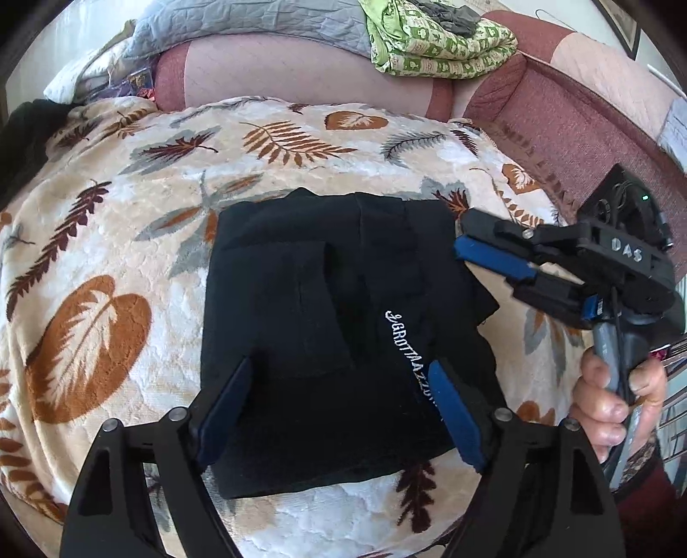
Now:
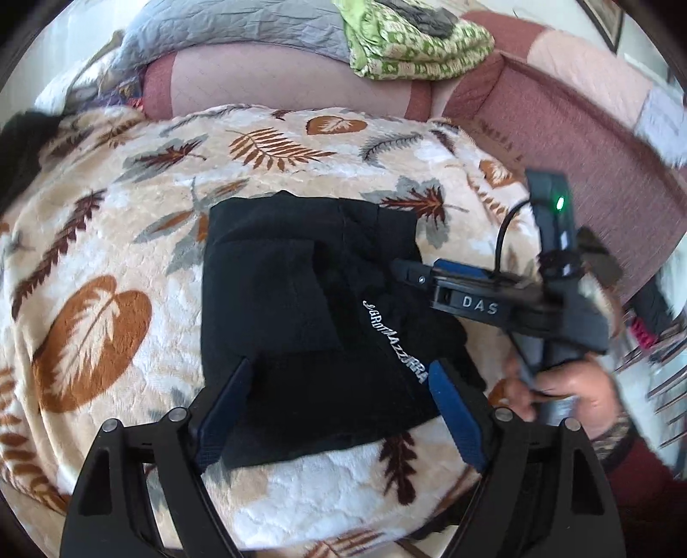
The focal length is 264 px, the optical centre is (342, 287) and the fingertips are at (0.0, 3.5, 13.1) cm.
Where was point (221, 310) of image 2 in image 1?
[225, 316]
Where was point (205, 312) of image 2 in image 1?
[206, 320]
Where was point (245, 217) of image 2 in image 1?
[259, 218]
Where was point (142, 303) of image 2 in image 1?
[142, 309]
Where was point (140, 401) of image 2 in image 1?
[137, 418]
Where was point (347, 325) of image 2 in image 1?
[361, 341]
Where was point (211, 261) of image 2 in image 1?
[216, 267]
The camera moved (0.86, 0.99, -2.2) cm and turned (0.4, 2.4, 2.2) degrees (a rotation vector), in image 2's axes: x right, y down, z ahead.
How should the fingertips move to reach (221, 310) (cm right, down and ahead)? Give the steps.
Same point in image 1: (225, 316)
Lens distortion: too large to triangulate
Estimated depth ≈ 14.5 cm
Right of the camera ≈ -7.2 cm
Down from the camera ≈ 1.3 cm
Offset = (right, down, depth) - fingertips = (-7.2, 1.3, 14.5) - (0.0, 3.5, 13.1) = (-7.2, -2.2, 1.4) cm
If I closed now, would that point be between the fingertips? no
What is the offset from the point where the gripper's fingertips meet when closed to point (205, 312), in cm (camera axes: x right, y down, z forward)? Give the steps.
Same point in image 1: (206, 320)
Lens distortion: too large to triangulate
Estimated depth ≈ 15.0 cm
Right of the camera ≈ -8.7 cm
Down from the camera ≈ 1.6 cm
Offset = (right, down, depth) - fingertips = (-8.7, 1.6, 15.0) - (0.0, 3.5, 13.1) = (-8.7, -1.9, 1.9) cm
If I closed now, would that point be between the fingertips? no
